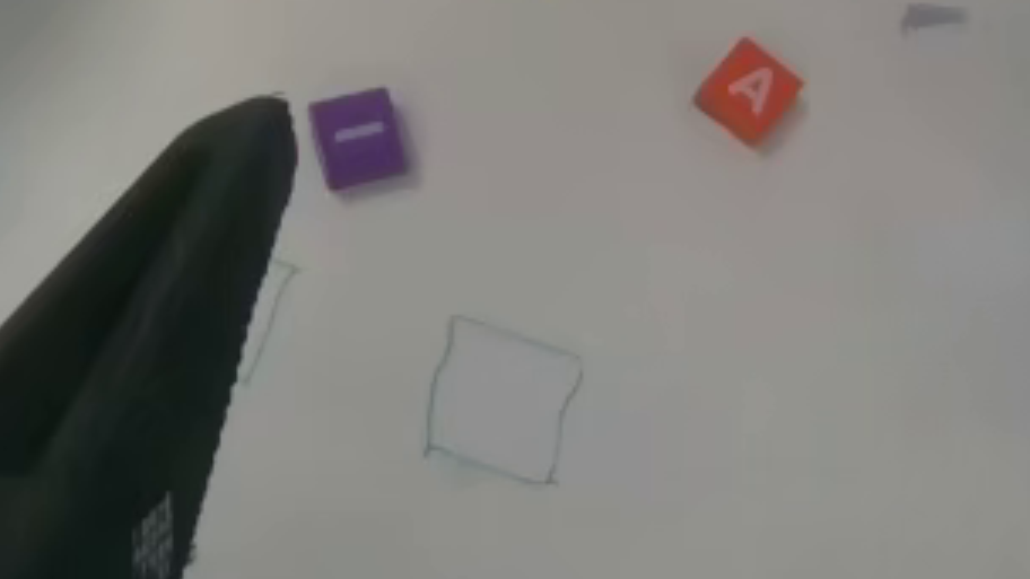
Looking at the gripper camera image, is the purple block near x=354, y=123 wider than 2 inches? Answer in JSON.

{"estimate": false}

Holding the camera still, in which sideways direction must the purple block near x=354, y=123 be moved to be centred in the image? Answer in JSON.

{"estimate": "right"}

